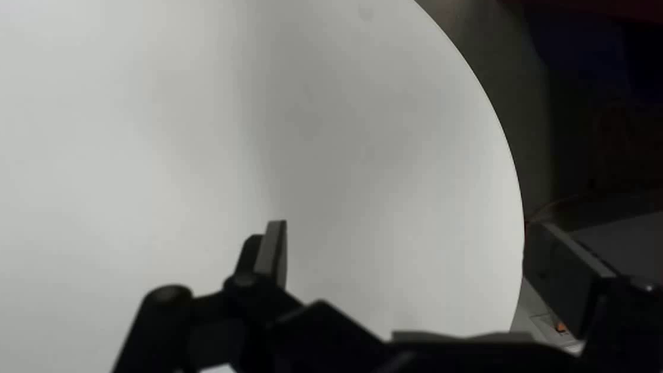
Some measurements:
### Let me check the distance from the point at (591, 41) to the point at (106, 166). (in mm) Leave out the unit.
1014

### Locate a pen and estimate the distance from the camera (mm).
Can't see any pen.

### Point to a white table, then give the depth in mm.
(121, 123), 455 millimetres

